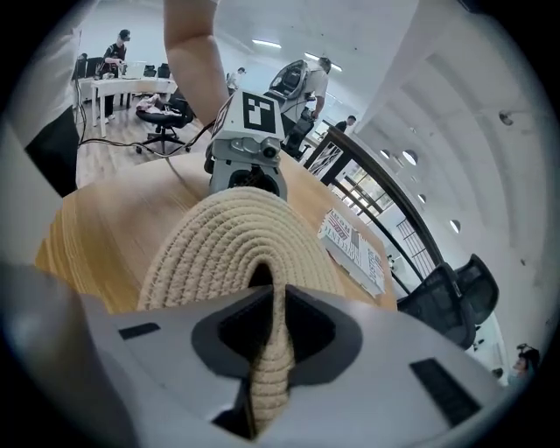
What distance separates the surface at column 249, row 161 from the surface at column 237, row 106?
approx 74 mm
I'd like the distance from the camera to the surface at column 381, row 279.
Looks like 307 mm.
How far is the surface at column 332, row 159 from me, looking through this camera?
Roughly 693 mm from the viewpoint.
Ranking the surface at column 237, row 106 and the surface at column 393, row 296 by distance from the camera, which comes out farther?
The surface at column 393, row 296 is the more distant one.
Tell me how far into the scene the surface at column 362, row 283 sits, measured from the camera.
Maybe 293 mm.
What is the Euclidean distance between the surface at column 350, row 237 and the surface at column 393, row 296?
Best guess: 314 mm.
